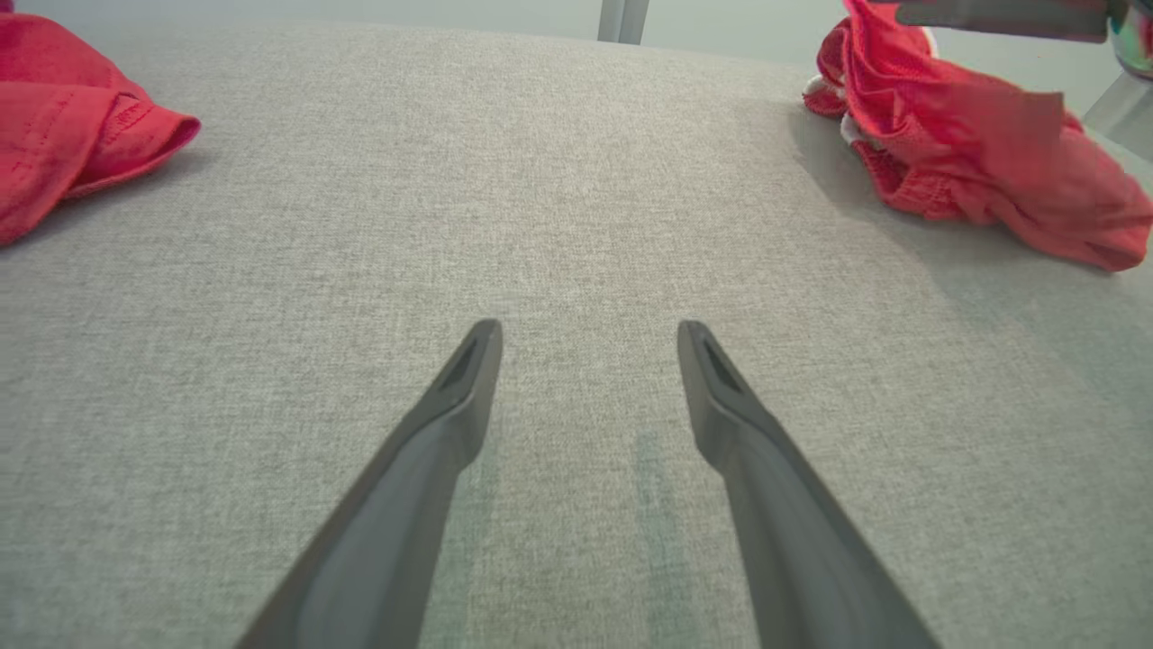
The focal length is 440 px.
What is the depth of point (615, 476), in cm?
12.2
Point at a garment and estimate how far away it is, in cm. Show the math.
Location: (954, 135)
Opposite edges: (945, 219), (1017, 87)
Apparent span = sqrt((1017 - 945)**2 + (219 - 87)**2) = 150 px
True span ~ 6.2 cm
Depth = focal length * true span / apparent span = 440 * 6.2 / 150 = 18.2 cm
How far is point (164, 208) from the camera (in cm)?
15.5
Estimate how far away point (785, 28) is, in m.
0.65
